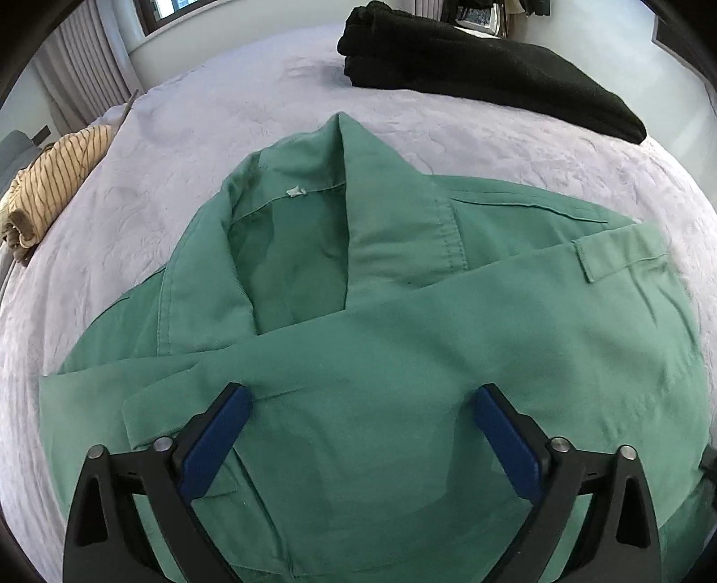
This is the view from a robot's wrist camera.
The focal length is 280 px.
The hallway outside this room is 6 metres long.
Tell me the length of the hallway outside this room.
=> The hallway is 6 metres long.
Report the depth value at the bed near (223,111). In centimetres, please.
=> 28.1
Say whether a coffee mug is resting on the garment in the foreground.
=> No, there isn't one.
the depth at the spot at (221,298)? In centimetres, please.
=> 12.2
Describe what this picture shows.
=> A gripper with dark jaws and blue pads is over a folded green collared garment on a pale, soft-looking bed, with a folded black cloth and a striped yellowish item further back.
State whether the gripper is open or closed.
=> It's open.
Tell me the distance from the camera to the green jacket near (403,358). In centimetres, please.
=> 10.3
